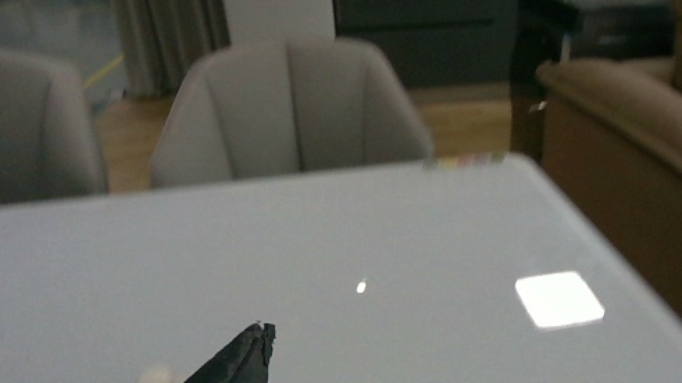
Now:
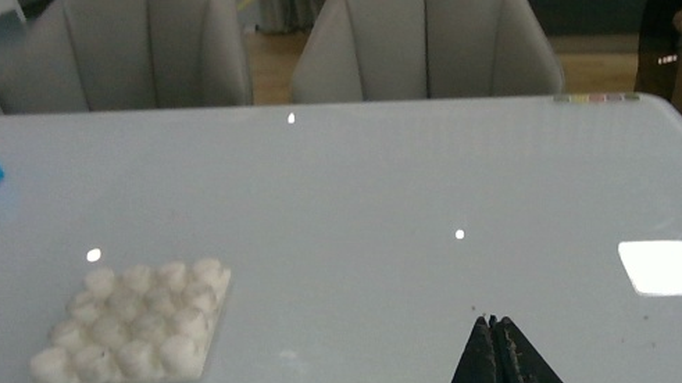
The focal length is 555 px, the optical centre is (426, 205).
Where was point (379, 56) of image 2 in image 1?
[246, 131]
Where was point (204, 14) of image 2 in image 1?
[46, 99]
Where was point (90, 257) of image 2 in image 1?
out of view
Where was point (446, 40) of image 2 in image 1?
[314, 112]
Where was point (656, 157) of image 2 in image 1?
[521, 219]
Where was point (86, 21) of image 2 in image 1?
out of view
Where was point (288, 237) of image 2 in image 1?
[143, 349]
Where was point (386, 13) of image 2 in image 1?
[250, 88]
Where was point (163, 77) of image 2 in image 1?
[0, 167]
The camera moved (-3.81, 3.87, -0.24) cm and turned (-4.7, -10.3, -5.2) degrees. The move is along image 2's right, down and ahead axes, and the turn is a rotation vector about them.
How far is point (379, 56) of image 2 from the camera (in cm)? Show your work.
Match in image 1: (246, 131)
Lens distortion: small
With the camera's turn undone = (246, 131) rotated by (4.7, 10.3, 5.2) degrees = (359, 77)
Disparity in y = 77 − 56 = 21 px
Pixels from centre = 77 − 205 = -128 px
Depth = (focal length × move down − pixels from centre × move ahead) ÷ disparity = (555 × 3.87 − (-128) × (-0.24)) ÷ 21 = (2147.85 − 30.72) ÷ 21 = 2117.13 ÷ 21 = 100.8 cm
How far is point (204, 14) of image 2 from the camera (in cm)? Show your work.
Match in image 1: (46, 99)
Lens distortion: small
With the camera's turn undone = (46, 99) rotated by (4.7, 10.3, 5.2) degrees = (184, 36)
Disparity in y = 36 − 14 = 22 px
Pixels from centre = 36 − 205 = -169 px
Depth = (focal length × move down − pixels from centre × move ahead) ÷ disparity = (555 × 3.87 − (-169) × (-0.24)) ÷ 22 = (2147.85 − 40.56) ÷ 22 = 2107.29 ÷ 22 = 95.8 cm
